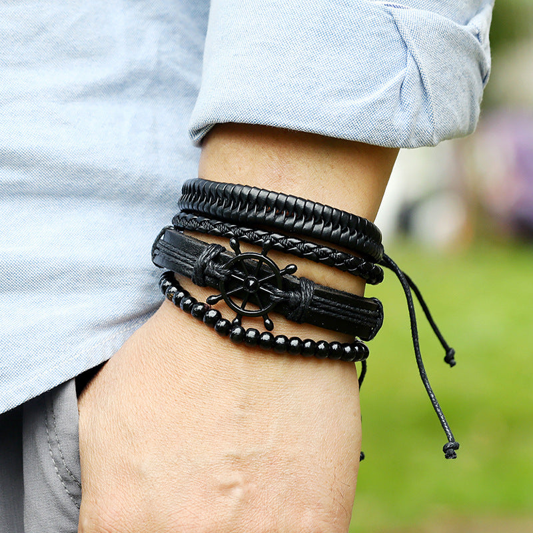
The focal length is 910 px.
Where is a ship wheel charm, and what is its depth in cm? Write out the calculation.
Position in the image: (251, 282)
Edges: (239, 323), (265, 240)
Size in the image = sqrt((265 - 239)^2 + (323 - 240)^2) = 87 px
True size ≈ 2.5 cm
Depth = focal length * true size / size in the image = 910 * 2.5 / 87 = 26.1 cm
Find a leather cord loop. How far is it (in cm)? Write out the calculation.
Position in the image: (286, 299)
Edges: (154, 245), (380, 327)
Size in the image = sqrt((380 - 154)^2 + (327 - 245)^2) = 240 px
True size ≈ 7.2 cm
Depth = focal length * true size / size in the image = 910 * 7.2 / 240 = 27.3 cm
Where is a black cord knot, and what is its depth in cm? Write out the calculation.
Position in the image: (300, 300)
Edges: (293, 321), (308, 279)
Size in the image = sqrt((308 - 293)^2 + (321 - 279)^2) = 45 px
True size ≈ 1.3 cm
Depth = focal length * true size / size in the image = 910 * 1.3 / 45 = 26.3 cm
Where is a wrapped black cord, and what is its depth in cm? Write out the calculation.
Position in the image: (418, 356)
Edges: (388, 256), (454, 458)
Size in the image = sqrt((454 - 388)^2 + (458 - 256)^2) = 213 px
True size ≈ 6.9 cm
Depth = focal length * true size / size in the image = 910 * 6.9 / 213 = 29.5 cm
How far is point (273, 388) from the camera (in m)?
0.27
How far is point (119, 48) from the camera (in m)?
0.30
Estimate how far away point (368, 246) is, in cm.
27.3
